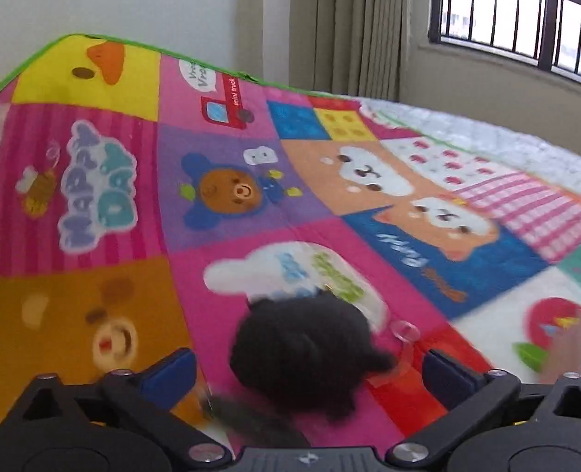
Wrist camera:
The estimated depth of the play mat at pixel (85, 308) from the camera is eleven inches.
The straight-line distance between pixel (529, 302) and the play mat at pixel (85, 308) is seventeen inches.
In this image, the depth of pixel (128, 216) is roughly fourteen inches.
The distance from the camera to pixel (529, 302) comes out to eleven inches.
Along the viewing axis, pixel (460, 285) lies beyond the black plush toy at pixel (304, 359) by five inches.
